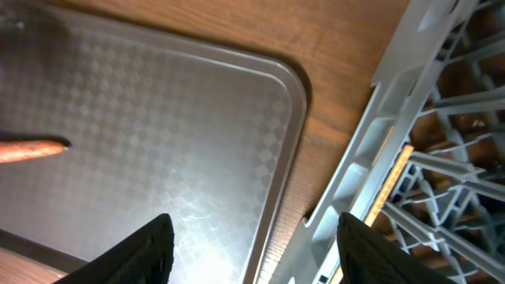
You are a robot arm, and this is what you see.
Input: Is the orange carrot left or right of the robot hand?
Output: The orange carrot? left.
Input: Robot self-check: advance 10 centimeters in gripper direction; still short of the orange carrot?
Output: Yes.
